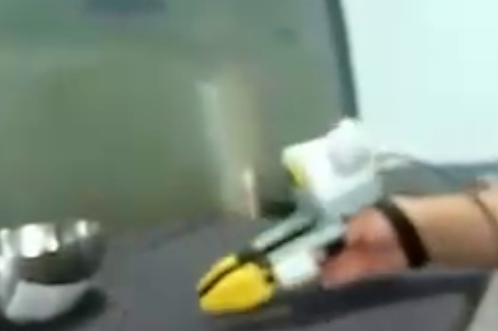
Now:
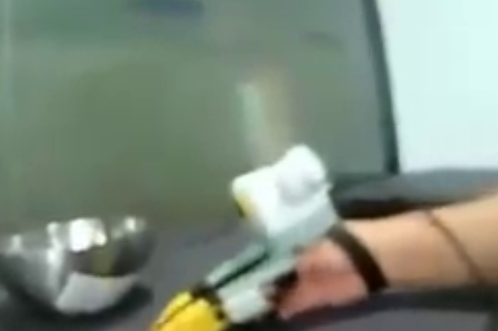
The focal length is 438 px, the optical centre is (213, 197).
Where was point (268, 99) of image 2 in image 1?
[229, 97]
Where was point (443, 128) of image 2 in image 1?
[408, 124]
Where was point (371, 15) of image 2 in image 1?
[337, 12]
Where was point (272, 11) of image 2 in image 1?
[236, 9]
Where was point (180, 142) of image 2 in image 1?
[141, 143]
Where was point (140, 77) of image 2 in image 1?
[101, 77]
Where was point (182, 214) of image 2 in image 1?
[144, 215]
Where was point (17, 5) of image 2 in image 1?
out of view
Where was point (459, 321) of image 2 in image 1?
[423, 325]
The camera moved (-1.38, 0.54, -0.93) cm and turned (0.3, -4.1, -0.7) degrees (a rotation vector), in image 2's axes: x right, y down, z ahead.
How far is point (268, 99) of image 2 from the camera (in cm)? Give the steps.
Same point in image 1: (229, 97)
Lens distortion: small
Corrected for the turn = (229, 97) rotated by (-0.3, 4.1, 0.7) degrees = (262, 99)
Shift in x = 262 - 268 = -6 px, too small to triangulate
Depth ≈ 118.8 cm
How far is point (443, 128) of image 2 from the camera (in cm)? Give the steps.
Same point in image 1: (408, 124)
Lens distortion: too large to triangulate
Depth ≈ 148.8 cm
